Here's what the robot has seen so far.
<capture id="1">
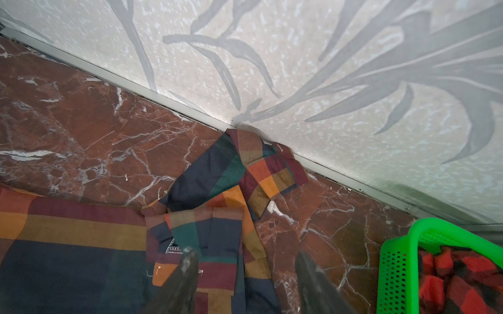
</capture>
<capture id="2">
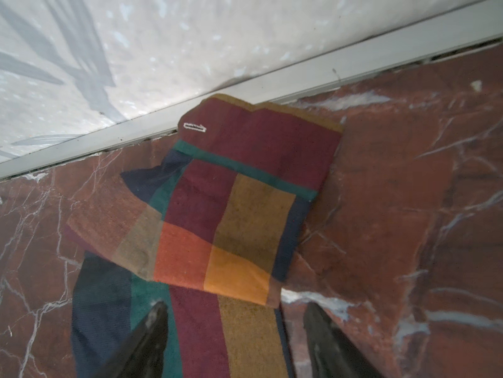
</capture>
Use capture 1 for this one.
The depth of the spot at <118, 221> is 299 mm.
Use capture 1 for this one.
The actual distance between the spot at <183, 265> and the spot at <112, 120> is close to 391 mm.
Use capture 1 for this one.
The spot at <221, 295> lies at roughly 283 mm from the camera.
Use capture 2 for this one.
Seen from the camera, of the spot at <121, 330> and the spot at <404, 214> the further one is the spot at <121, 330>.
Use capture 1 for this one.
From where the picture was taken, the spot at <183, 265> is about 80 mm away.
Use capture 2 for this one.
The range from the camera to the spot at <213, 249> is 123 mm.
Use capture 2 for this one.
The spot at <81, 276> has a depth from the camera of 169 mm.
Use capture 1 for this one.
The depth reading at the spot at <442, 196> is 372 mm.
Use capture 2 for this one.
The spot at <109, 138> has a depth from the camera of 198 mm.
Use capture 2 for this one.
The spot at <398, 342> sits 106 mm from the camera.
